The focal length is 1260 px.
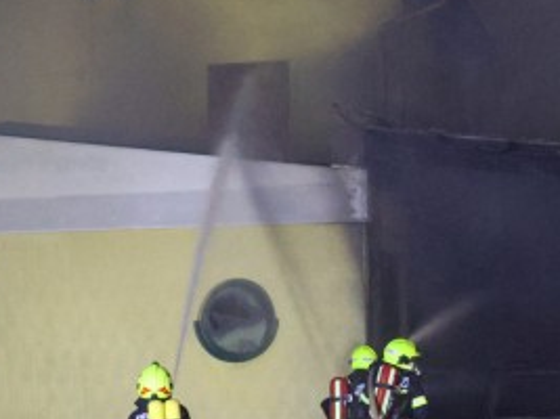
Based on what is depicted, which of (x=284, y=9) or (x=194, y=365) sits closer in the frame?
(x=194, y=365)

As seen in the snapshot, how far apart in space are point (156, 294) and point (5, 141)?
279 centimetres

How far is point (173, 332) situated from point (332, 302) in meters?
1.99

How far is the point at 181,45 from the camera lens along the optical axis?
21.1m

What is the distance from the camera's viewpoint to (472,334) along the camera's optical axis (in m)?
22.9

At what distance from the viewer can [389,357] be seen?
1127cm

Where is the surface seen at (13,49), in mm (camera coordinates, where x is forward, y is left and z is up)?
(22068, 4568, 2748)

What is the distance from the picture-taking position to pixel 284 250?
14648 millimetres

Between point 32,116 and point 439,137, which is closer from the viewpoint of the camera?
point 439,137

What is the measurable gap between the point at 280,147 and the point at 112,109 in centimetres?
312

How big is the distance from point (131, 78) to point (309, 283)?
8147 millimetres

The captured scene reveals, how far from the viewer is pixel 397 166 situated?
1506cm

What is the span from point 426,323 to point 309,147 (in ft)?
11.3

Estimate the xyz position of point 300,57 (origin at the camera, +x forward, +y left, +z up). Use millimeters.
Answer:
(20517, -347, 2460)

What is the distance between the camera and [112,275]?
601 inches

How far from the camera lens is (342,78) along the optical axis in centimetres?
2023

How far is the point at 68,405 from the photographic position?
49.8ft

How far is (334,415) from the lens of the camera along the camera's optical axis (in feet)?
37.6

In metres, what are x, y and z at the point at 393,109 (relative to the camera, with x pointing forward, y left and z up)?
(20.19, -1.82, 1.60)

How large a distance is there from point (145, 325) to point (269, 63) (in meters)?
7.00

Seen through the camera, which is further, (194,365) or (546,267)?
(546,267)
